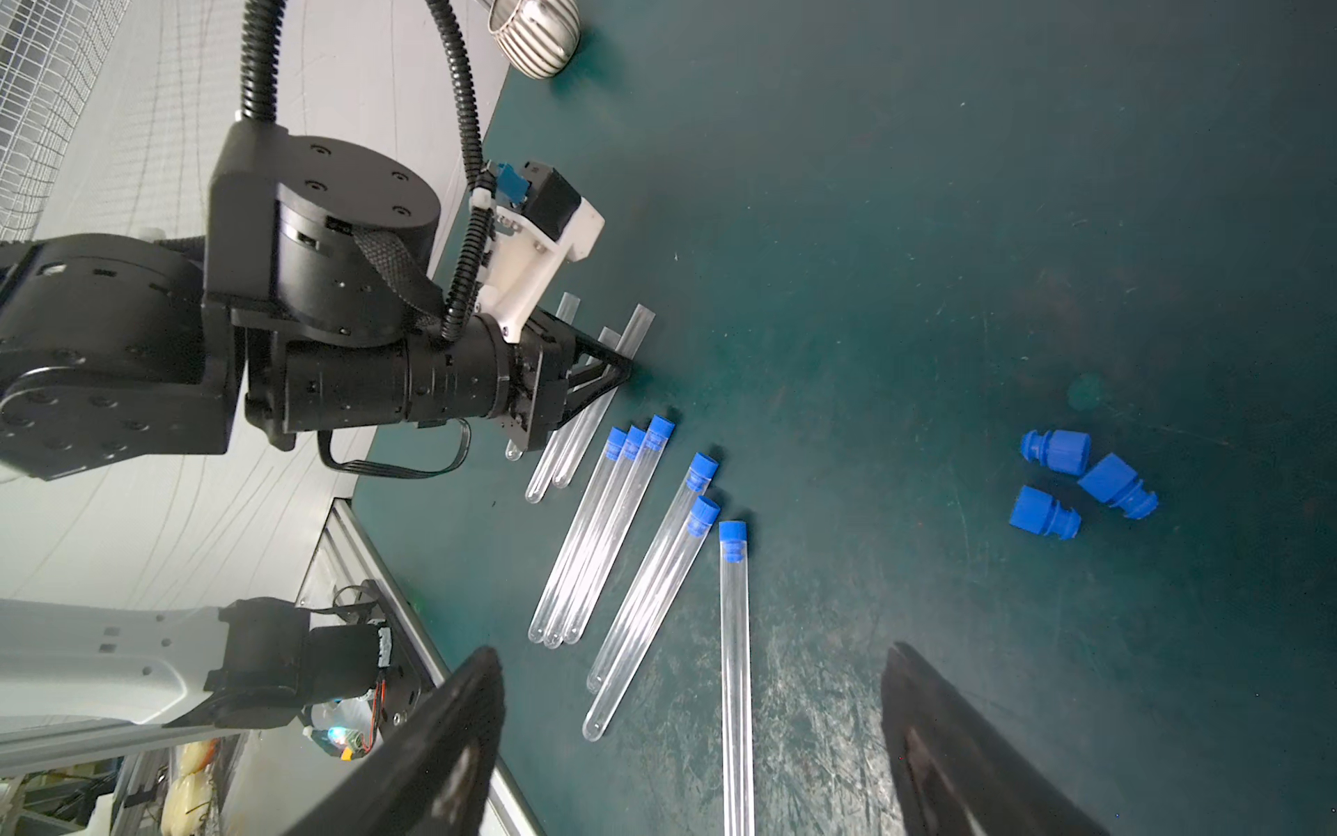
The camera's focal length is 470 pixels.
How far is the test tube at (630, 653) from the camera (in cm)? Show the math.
Actual span ≈ 16.7 cm
Opposite edges: (586, 739), (710, 500)
Span in the image = sqrt((710 - 586)^2 + (739 - 500)^2) = 269 px
Depth = focal length * actual span / span in the image = 470 * 16.7 / 269 = 29.2 cm
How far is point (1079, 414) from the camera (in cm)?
19.2
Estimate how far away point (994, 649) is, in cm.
19.0
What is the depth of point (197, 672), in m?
0.346
